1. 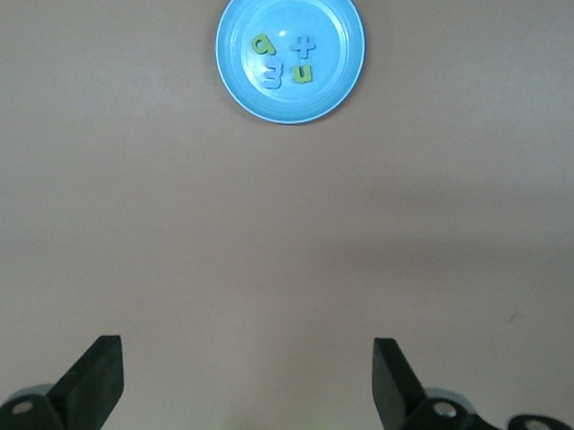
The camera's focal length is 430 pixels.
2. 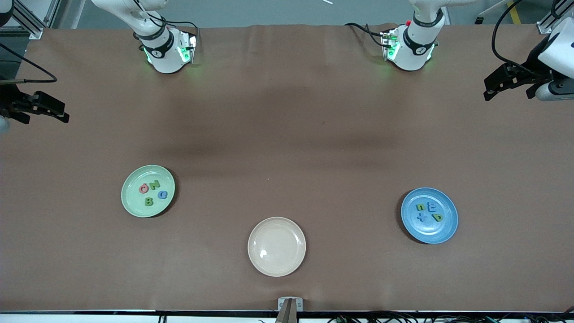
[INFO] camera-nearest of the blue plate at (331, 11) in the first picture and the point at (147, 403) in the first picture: the blue plate at (331, 11) in the first picture
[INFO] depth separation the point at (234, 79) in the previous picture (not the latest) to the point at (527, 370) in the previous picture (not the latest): 9.7 centimeters
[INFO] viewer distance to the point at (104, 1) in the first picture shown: 57.0 centimeters
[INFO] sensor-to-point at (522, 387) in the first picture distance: 67.6 centimeters
